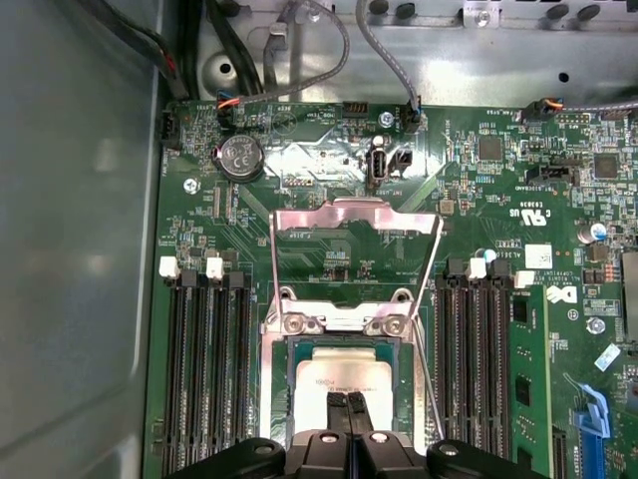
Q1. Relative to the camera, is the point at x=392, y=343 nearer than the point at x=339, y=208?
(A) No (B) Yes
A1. (A) No

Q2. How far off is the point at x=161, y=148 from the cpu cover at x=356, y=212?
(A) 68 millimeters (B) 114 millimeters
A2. (B) 114 millimeters

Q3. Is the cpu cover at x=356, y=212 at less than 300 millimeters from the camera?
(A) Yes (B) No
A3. (A) Yes

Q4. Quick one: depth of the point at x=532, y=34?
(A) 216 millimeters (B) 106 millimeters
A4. (A) 216 millimeters

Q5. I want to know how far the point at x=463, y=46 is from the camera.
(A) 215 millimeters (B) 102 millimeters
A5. (A) 215 millimeters

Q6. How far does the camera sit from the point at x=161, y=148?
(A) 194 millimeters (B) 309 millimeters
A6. (A) 194 millimeters

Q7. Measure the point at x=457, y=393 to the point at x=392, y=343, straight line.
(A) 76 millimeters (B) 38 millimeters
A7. (B) 38 millimeters

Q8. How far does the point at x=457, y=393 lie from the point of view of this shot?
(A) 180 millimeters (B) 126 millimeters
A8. (A) 180 millimeters

